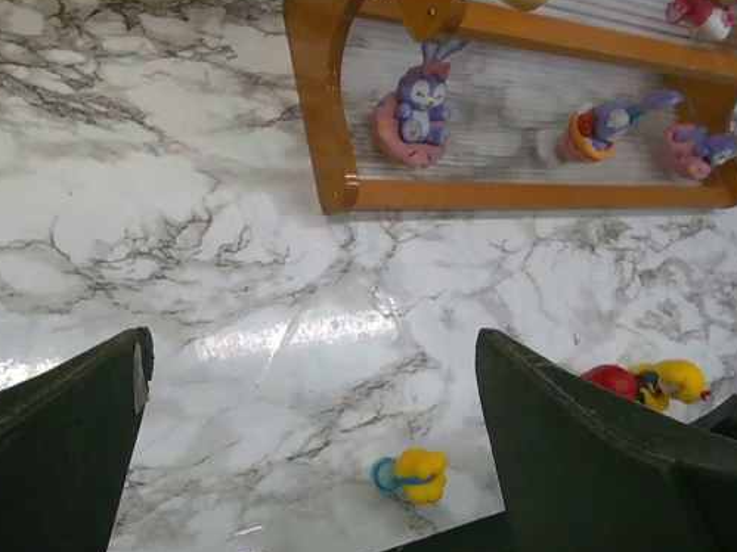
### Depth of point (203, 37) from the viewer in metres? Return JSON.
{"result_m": 0.406}

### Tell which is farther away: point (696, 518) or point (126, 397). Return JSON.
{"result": "point (126, 397)"}

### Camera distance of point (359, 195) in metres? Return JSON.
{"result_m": 0.403}

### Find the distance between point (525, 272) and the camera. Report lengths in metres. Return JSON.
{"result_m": 0.489}

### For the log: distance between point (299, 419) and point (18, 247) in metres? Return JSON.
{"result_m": 0.191}

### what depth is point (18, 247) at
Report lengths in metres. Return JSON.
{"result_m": 0.309}

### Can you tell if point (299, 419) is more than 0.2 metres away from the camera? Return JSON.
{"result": true}

